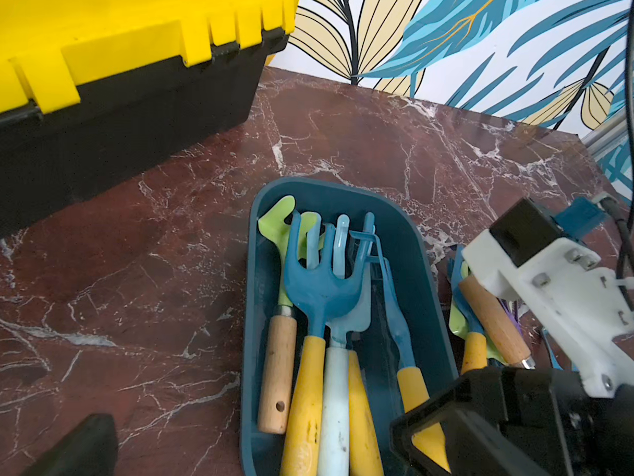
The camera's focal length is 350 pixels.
(1) How far the fingers are from the wooden handle at (279,361)? [metres] Leave out the unit.
Solution: 0.182
